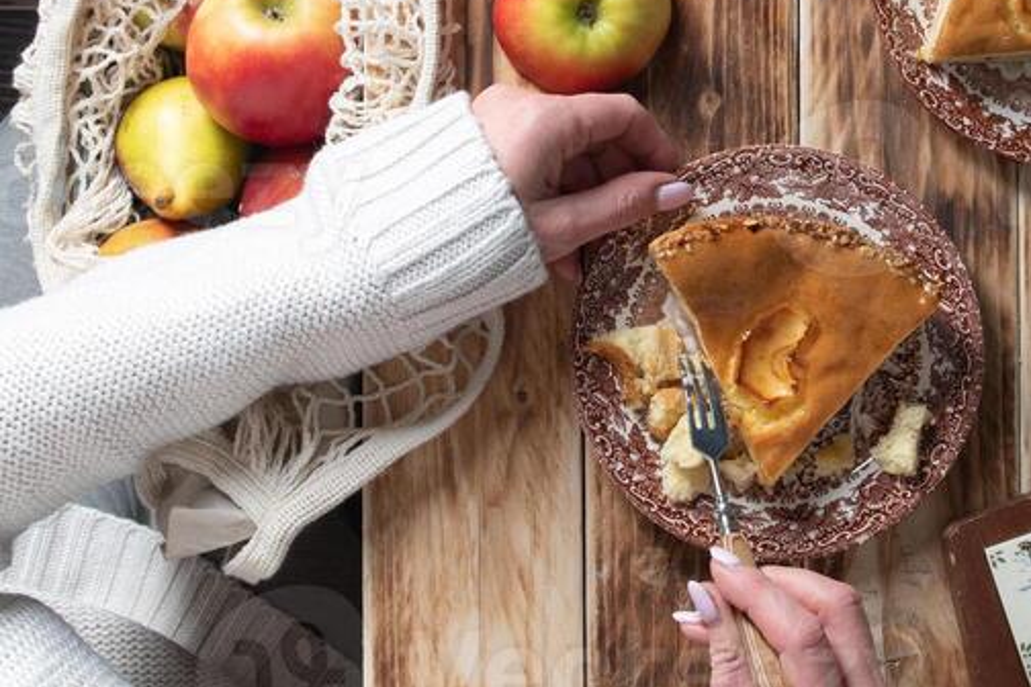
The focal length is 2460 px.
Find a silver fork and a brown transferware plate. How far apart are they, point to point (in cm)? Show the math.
Silver fork: pixel (731, 538), depth ~ 100.6 cm
Brown transferware plate: pixel (870, 414), depth ~ 103.3 cm
Difference in the image plane ~ 7.7 cm
Depth difference = 103.3 - 100.6 = 2.7 cm
Distance = sqrt(difference in the image plane**2 + depth difference**2) = sqrt(7.7**2 + 2.7**2) = 8.2 cm
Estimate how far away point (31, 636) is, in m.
0.985
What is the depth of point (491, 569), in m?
1.037
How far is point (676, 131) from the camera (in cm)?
105.7
